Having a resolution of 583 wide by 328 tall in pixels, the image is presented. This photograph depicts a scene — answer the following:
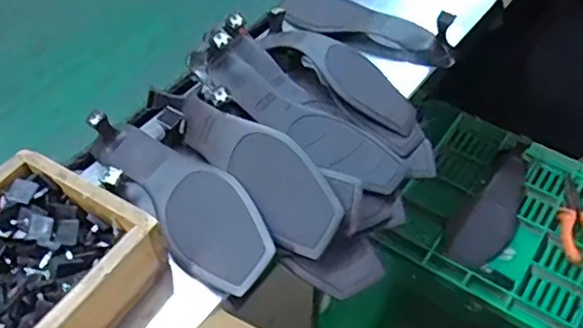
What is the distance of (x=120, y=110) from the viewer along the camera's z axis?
25.45 inches

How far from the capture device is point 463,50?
3.351ft

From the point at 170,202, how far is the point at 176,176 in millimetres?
27

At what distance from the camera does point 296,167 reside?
0.495 metres

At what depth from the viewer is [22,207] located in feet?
1.526

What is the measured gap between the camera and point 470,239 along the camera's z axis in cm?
76.9

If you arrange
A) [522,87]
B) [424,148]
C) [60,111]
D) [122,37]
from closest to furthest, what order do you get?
[424,148], [60,111], [122,37], [522,87]

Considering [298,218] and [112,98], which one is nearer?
[298,218]

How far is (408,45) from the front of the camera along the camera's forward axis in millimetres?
661

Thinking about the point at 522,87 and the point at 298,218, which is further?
the point at 522,87

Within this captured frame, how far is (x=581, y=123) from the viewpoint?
103.1cm

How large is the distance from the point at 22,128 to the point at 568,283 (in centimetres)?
67.2

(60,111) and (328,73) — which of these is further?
(60,111)

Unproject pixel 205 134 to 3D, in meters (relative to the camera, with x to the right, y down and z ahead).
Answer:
(-0.078, -0.026, 0.525)

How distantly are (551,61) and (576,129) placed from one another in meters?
0.176

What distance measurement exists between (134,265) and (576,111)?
86.3 cm

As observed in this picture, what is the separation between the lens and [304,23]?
71.2cm

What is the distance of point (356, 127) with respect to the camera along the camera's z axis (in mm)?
569

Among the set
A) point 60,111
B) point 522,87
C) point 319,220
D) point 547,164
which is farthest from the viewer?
point 522,87

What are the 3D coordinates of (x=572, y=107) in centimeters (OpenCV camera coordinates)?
(49.1, -9.8, 101.3)

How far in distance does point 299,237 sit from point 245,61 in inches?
7.40

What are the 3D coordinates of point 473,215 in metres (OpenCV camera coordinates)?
(0.245, 0.069, 0.780)

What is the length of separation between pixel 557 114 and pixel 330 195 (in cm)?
72.7
